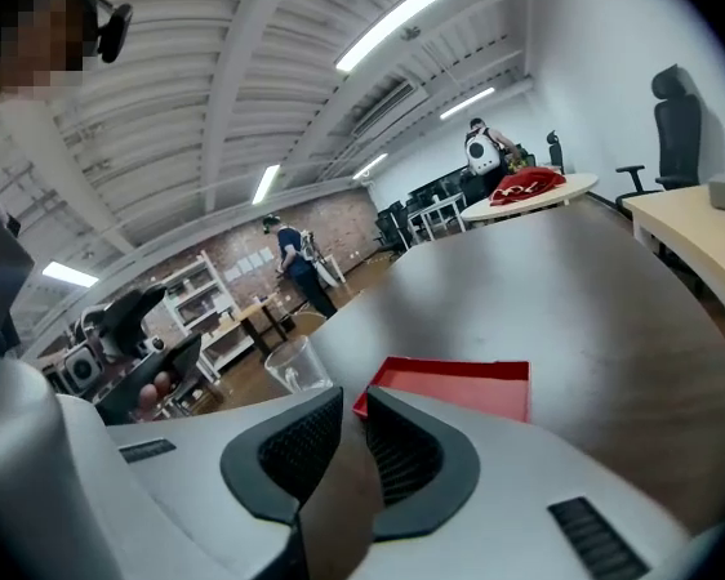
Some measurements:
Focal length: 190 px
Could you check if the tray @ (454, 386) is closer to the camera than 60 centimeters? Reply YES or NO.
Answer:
YES
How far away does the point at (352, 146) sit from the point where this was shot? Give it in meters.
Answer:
3.868 meters
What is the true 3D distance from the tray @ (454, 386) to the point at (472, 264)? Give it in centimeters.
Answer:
42.6 centimeters
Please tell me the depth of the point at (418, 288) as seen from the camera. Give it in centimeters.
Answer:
58.5 centimeters
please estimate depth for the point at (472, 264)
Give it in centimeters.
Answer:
54.7 centimeters
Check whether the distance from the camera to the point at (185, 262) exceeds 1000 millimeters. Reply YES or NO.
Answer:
YES
